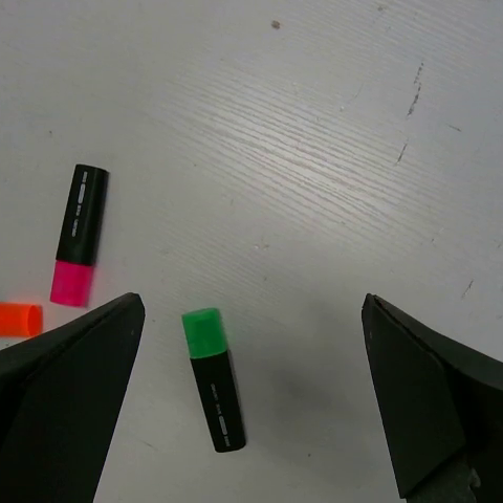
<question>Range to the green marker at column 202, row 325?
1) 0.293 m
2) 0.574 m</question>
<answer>1</answer>
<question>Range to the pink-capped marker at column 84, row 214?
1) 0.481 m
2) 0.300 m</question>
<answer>2</answer>
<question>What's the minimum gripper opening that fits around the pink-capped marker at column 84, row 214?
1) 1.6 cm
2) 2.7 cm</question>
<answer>2</answer>
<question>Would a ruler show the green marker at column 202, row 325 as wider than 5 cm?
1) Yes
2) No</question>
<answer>2</answer>
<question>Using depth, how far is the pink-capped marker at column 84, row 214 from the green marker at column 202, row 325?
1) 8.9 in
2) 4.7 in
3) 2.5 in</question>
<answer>2</answer>
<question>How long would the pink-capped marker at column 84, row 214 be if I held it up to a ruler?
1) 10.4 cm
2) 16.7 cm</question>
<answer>1</answer>
